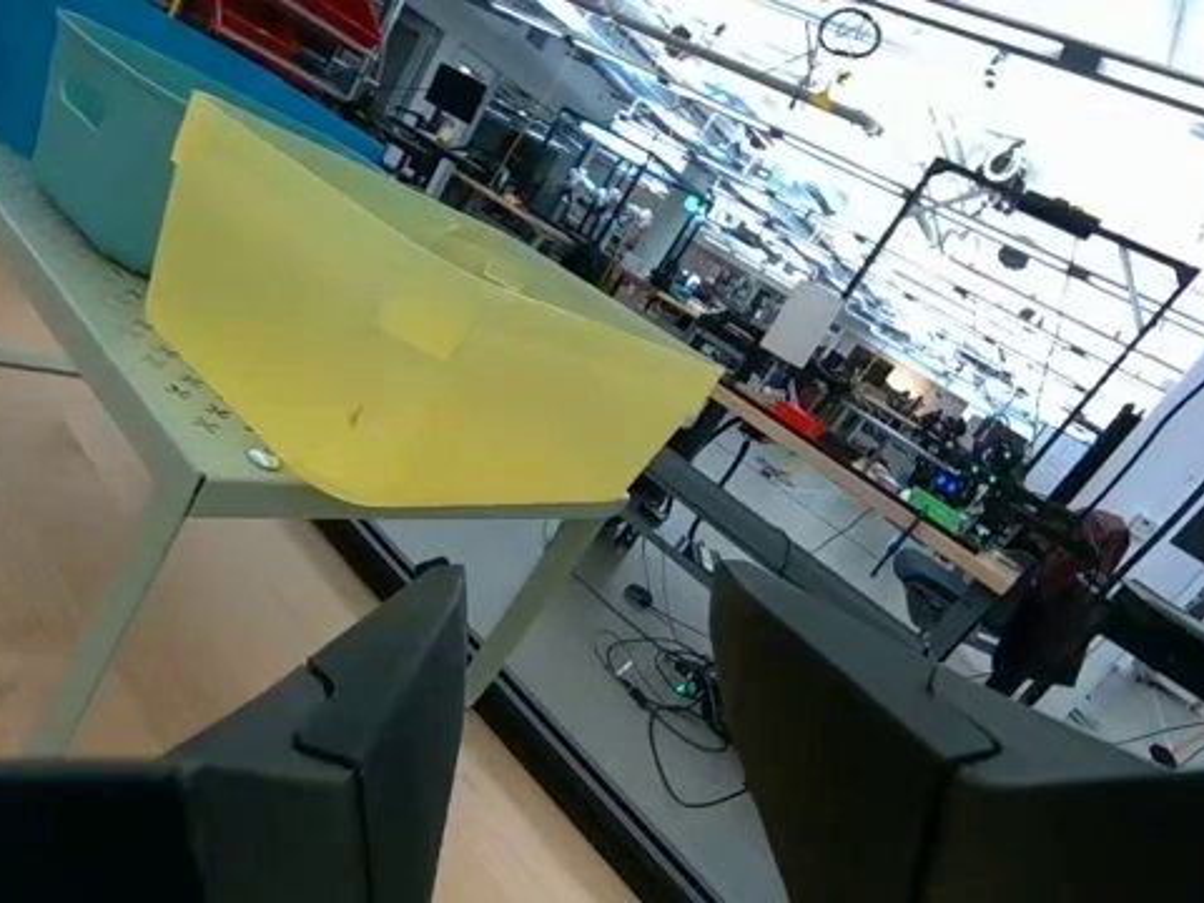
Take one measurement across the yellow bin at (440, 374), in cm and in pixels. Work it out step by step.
True size ≈ 18.2 cm
Edge pixels: (161, 239), (640, 471)
Apparent size = √((640 − 161)² + (471 − 239)²) = 532 px
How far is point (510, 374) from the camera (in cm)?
20.9
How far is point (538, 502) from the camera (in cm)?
27.7
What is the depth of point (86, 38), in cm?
26.1
